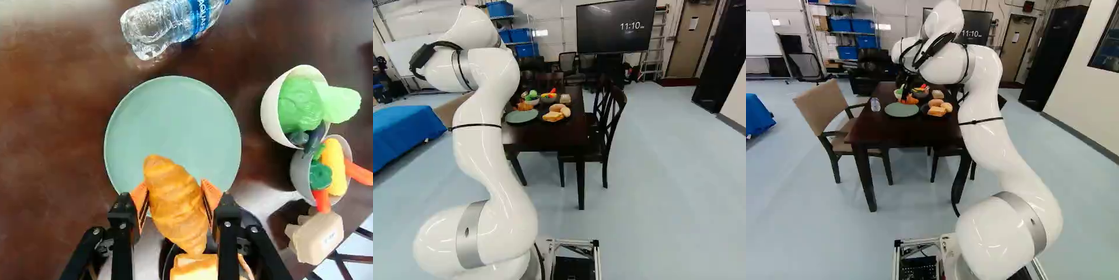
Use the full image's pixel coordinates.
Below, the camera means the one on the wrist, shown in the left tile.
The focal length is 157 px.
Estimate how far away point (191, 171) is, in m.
0.29
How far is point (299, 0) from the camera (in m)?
0.36
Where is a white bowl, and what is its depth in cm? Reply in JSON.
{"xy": [272, 116], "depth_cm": 29.5}
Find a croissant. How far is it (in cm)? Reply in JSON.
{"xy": [177, 203], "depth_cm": 15.8}
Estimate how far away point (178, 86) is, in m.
0.27
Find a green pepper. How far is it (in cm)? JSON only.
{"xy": [320, 176], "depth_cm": 32.9}
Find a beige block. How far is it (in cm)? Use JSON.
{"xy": [318, 238], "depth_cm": 35.2}
